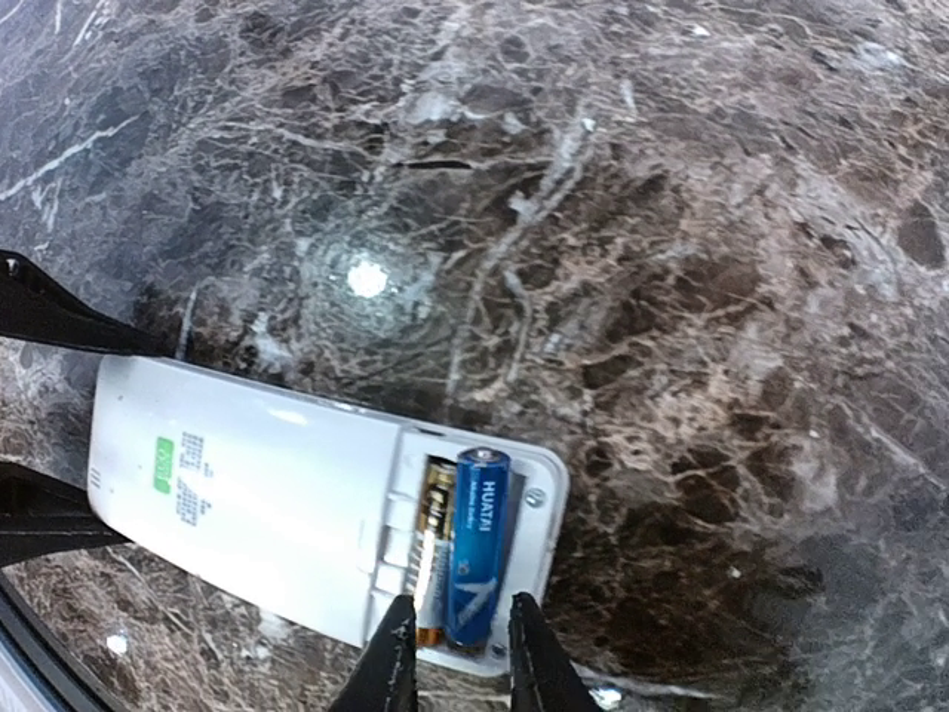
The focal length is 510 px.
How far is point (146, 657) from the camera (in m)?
0.14
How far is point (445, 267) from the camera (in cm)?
12.2
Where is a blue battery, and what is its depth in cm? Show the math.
Pixel: (482, 481)
Edge pixels: (452, 546), (504, 550)
Apparent span = sqrt((504 - 452)^2 + (550 - 546)^2) = 52 px
Actual span ≈ 1.0 cm
Depth = focal length * actual span / apparent span = 510 * 1.0 / 52 = 9.8 cm
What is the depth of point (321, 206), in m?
0.13
